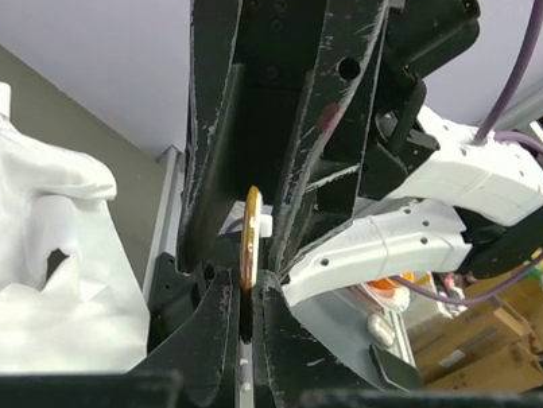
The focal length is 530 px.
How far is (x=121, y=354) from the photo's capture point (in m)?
0.478

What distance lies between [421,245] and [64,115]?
439mm

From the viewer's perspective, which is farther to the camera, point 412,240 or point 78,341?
point 412,240

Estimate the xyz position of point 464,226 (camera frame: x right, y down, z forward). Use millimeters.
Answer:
(185, 22, 515)

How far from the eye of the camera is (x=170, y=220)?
67.4 cm

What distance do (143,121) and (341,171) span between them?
0.555 m

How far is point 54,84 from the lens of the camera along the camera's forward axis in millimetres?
660

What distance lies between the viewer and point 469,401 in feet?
0.107

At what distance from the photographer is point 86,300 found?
1.546ft

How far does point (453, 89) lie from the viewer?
747mm

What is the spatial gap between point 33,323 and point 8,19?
1.278 ft

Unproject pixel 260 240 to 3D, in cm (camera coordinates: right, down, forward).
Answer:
(-0.3, 1.1, 15.9)

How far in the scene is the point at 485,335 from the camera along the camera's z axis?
299.7 centimetres

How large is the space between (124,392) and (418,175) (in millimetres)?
391

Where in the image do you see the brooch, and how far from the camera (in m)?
[251,236], 0.138 m

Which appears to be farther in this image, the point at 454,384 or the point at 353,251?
the point at 454,384

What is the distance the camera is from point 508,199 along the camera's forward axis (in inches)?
18.32
